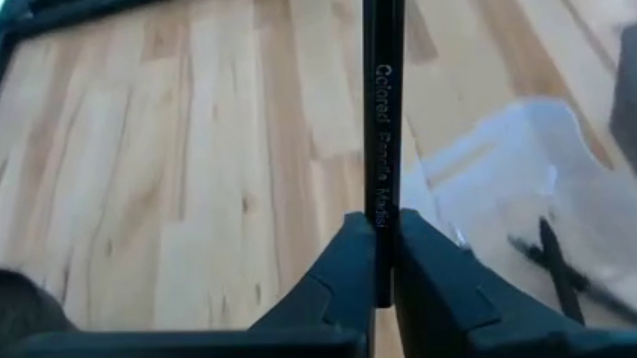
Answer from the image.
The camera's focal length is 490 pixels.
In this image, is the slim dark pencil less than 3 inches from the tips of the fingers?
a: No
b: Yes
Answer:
b
